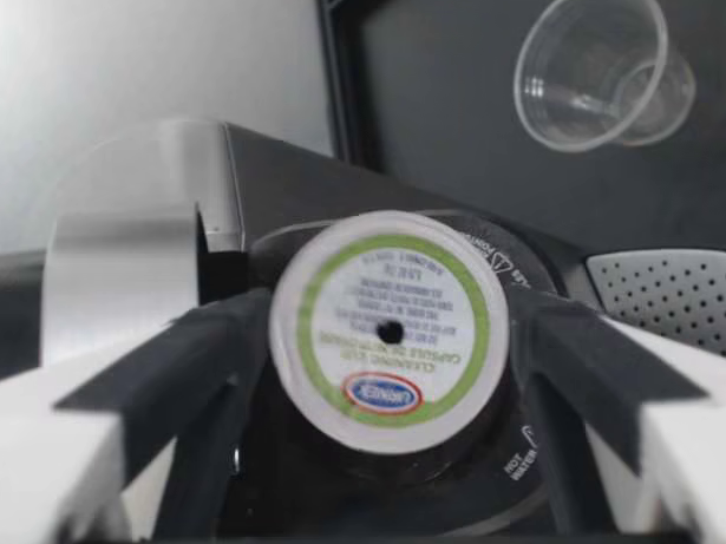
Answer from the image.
camera to the spot at pixel [639, 165] distance pls
Roughly is fine.
Answer: Roughly 433 millimeters from the viewpoint.
How far away from the viewer does the spot at pixel [694, 152] sit? Roughly is fine.
Answer: About 408 millimeters from the camera.
How far off is the spot at pixel [443, 43] from whoever took this picture? Roughly is fine.
Answer: 563 millimeters from the camera.
What is the true 3D distance from the spot at pixel [639, 165] to the spot at pixel [379, 94]? Roughly is fine.
Answer: About 249 millimeters.
Could you tell me how far apart the spot at pixel [443, 43] and the spot at pixel [537, 34] really are? Roughly is fine.
Answer: That's roughly 158 millimeters.
how far away is the spot at pixel [537, 34] from the camera in this shot
Roughly is fine.
Answer: It's about 414 millimeters away.
